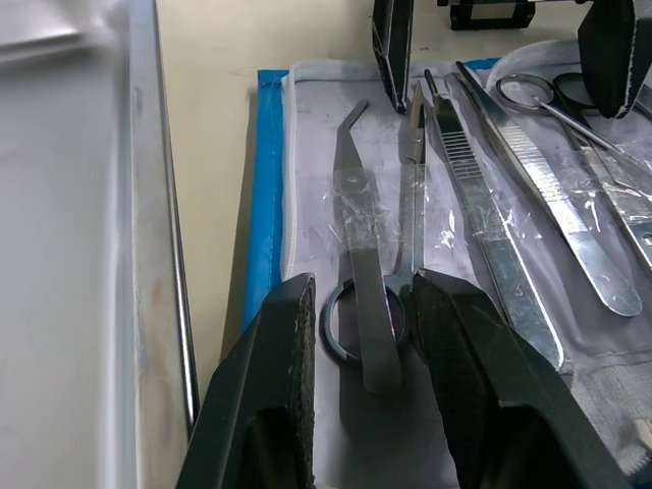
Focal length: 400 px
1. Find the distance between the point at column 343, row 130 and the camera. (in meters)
0.146m
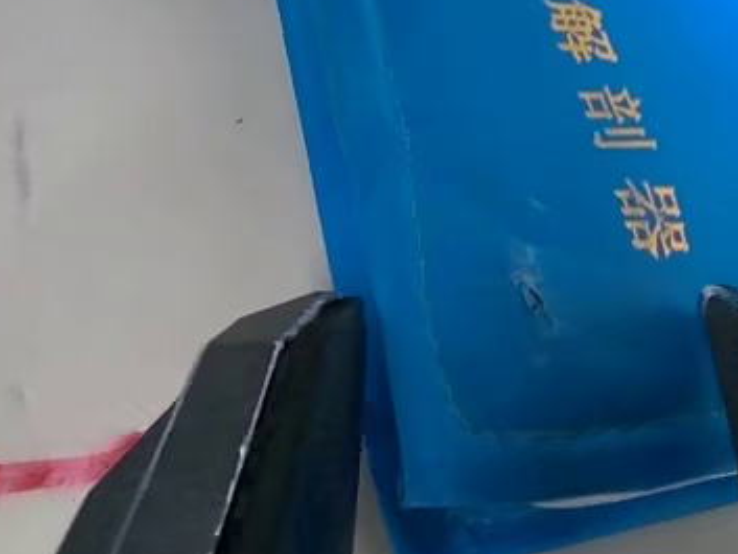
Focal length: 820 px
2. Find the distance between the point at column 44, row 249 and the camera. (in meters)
0.111m
